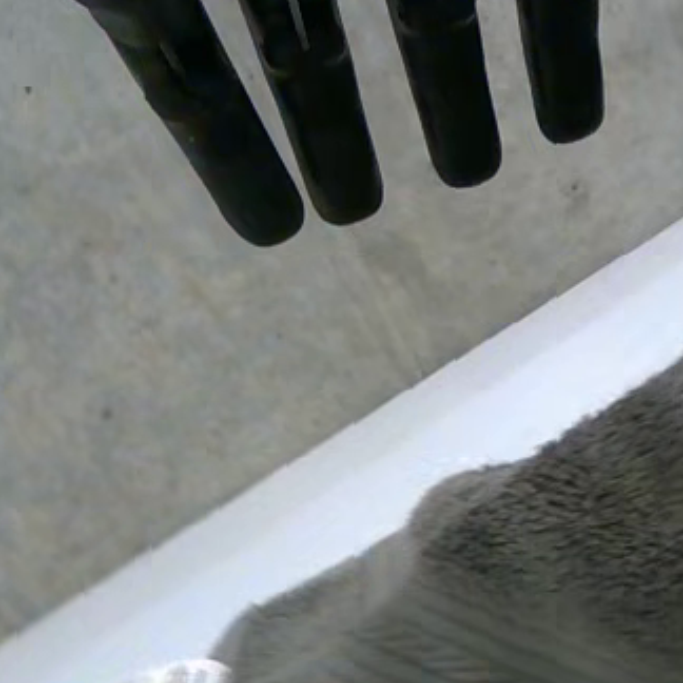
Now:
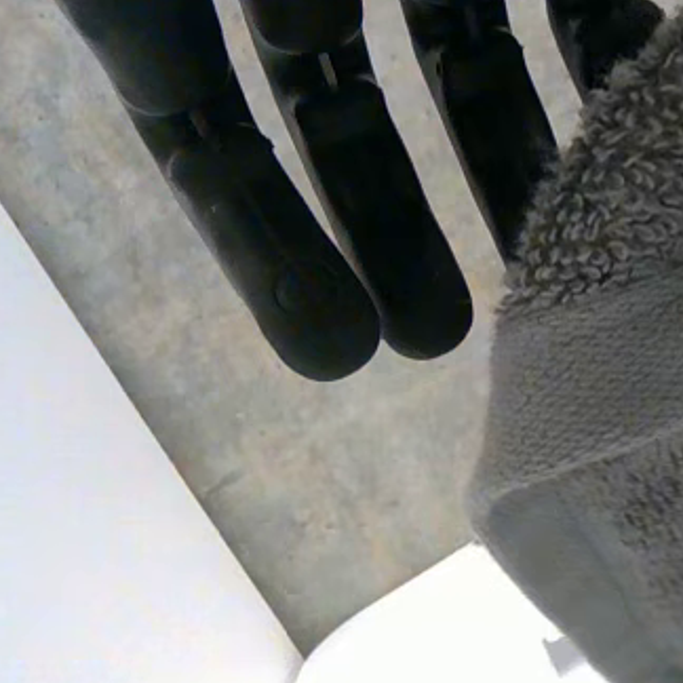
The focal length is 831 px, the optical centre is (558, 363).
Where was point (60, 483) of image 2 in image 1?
out of view
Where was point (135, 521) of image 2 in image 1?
out of view
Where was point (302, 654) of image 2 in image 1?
out of view
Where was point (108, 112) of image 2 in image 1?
out of view
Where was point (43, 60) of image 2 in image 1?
out of view
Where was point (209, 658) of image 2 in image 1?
out of view
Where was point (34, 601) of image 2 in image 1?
out of view
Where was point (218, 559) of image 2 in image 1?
out of view
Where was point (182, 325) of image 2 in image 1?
out of view
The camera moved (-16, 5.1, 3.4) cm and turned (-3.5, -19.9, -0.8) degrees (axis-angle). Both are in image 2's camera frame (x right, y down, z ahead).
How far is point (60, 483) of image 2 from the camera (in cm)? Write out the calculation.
Same point in image 1: out of view, so can't triangulate
Depth by eye ≈ 45.8 cm
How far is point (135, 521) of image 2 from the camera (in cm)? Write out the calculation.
Same point in image 1: out of view, so can't triangulate
Depth by eye ≈ 50.5 cm
